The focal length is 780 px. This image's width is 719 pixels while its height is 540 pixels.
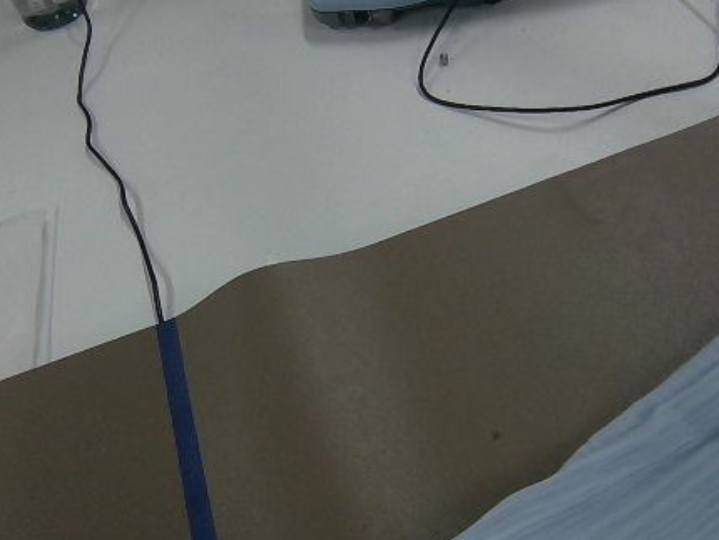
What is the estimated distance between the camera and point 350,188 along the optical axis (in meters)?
0.554

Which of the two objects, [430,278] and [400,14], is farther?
[400,14]

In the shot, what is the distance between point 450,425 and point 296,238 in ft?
0.838

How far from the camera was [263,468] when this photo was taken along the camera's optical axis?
12.13 inches

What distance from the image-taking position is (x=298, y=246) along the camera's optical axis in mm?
528

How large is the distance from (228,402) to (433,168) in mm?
275

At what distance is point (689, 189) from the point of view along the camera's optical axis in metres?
0.356

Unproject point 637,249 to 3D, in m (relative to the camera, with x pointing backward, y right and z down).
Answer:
(-0.340, 0.121, -0.009)

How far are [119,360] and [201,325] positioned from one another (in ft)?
0.136

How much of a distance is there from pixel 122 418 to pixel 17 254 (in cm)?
29.5

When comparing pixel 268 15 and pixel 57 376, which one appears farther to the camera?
pixel 268 15

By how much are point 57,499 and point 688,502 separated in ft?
0.808

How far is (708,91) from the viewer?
0.545 meters

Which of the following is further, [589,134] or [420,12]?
[420,12]

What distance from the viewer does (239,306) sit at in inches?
14.24

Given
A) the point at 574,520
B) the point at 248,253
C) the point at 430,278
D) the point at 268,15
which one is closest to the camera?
the point at 574,520

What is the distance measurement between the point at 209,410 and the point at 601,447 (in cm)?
16.1

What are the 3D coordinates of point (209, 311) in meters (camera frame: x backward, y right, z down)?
(-0.364, -0.070, 0.020)

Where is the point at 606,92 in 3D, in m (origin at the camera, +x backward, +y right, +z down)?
(-0.564, 0.175, -0.125)

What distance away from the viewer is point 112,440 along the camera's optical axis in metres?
0.331

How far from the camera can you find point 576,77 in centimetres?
58.1

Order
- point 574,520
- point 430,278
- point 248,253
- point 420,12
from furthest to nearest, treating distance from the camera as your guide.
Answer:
point 420,12
point 248,253
point 430,278
point 574,520

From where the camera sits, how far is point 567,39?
61.0cm
